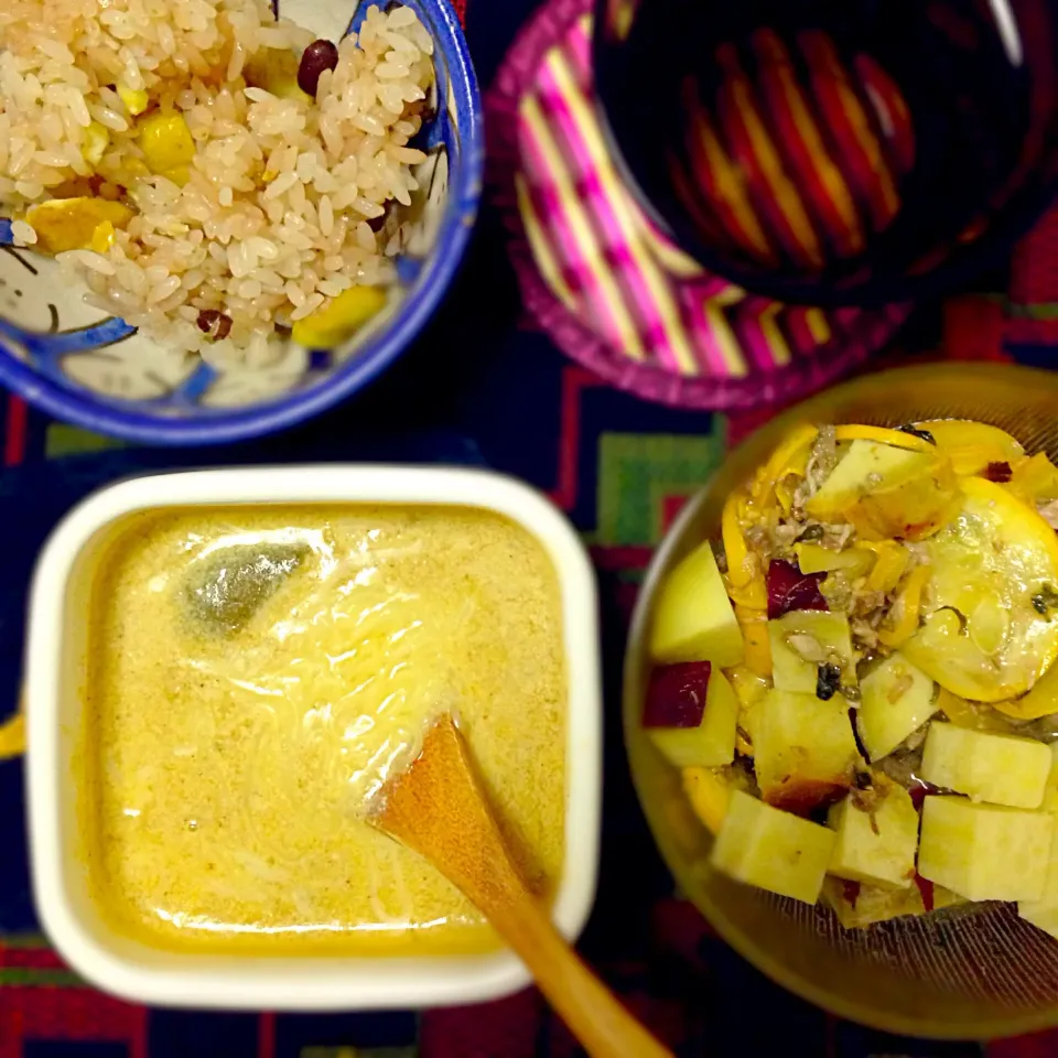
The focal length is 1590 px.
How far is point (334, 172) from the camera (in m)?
0.344
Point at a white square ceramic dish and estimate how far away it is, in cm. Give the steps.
Pixel: (66, 725)
Edge pixels: (35, 862), (595, 606)
Apparent size = √((595 − 35)² + (862 − 606)²) = 616 px
Actual size ≈ 13.5 cm
Distance from the camera = focal length × actual size ÷ apparent size = 1590 × 13.5 ÷ 616 = 34.8 cm
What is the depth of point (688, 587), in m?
0.341
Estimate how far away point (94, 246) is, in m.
0.348
